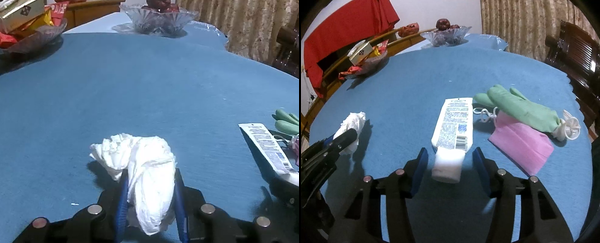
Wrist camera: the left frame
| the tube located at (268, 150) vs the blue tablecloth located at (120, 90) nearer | tube |
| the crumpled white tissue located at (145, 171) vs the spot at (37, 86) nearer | crumpled white tissue located at (145, 171) |
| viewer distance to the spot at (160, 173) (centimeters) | 10.5 |
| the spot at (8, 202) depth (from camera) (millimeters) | 124 |
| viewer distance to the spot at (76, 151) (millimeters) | 182 |
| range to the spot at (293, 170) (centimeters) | 16.4 |
